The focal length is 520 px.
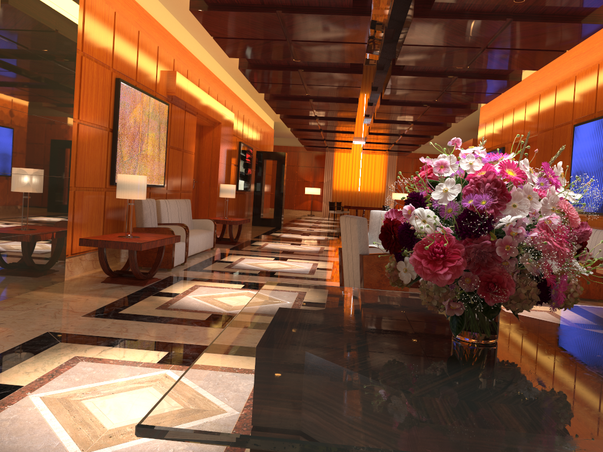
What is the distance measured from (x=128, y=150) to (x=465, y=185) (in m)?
6.65

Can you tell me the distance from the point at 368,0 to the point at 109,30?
336 centimetres

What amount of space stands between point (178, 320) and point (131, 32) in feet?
15.5

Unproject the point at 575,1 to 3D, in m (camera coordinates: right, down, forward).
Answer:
(2.88, -2.15, 5.49)

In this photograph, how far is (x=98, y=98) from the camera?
6.60 meters

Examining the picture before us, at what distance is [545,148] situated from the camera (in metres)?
9.87

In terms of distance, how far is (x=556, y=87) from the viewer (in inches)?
377

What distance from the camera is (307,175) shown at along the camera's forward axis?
28.8 m

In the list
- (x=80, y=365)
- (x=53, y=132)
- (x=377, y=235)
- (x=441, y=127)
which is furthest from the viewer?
(x=441, y=127)

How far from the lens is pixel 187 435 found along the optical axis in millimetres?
930

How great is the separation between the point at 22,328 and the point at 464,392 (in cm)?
386

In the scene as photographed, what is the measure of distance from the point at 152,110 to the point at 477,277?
7.61 metres

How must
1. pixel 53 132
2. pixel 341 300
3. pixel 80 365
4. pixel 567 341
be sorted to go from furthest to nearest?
pixel 53 132 → pixel 80 365 → pixel 341 300 → pixel 567 341

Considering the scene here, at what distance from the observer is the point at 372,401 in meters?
1.11

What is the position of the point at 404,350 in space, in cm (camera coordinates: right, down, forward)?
(30, 42, 151)

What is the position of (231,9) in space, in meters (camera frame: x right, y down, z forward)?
(-0.83, -2.33, 6.19)

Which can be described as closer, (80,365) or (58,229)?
(80,365)

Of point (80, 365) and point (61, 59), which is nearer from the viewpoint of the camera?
point (80, 365)

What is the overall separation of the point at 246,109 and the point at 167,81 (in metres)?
7.22

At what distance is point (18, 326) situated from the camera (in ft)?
13.4

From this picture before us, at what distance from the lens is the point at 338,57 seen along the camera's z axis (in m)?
7.94

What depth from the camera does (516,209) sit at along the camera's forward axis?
1435mm

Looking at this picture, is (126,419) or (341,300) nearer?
(341,300)
